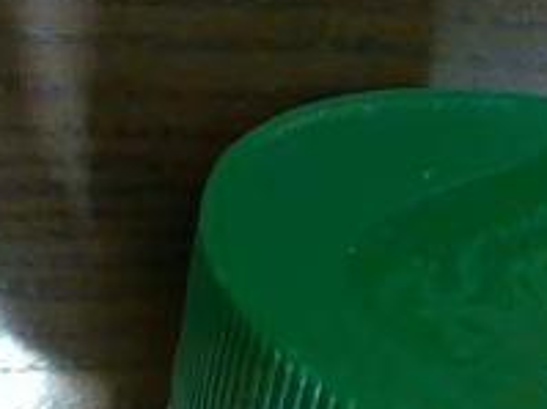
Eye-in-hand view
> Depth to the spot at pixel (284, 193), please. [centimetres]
About 8.3 centimetres from the camera.
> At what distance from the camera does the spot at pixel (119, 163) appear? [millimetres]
I'd say 95 millimetres.
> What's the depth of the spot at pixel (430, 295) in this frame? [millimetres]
That's 74 millimetres.
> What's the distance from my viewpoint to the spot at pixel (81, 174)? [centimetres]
Close to 9.3 centimetres.
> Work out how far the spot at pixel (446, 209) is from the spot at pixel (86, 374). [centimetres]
Straight line: 4.9 centimetres.
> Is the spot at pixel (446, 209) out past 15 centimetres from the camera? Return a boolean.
False
